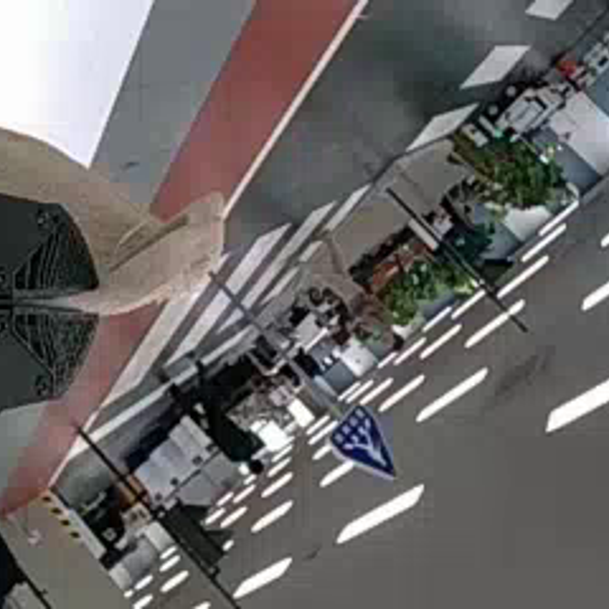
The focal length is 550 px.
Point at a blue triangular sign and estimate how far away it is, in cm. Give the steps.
Location: (359, 440)
Opposite edges: (341, 424), (392, 458)
Size in pixels = sqrt((392 - 341)**2 + (458 - 424)**2) = 61 px
Real size ~ 39.9 cm
Distance from the camera = focal length * real size / size in pixels = 550 * 39.9 / 61 = 359.8 cm
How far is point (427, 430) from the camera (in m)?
6.803
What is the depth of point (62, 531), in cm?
634.8
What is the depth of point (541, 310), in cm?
743.3
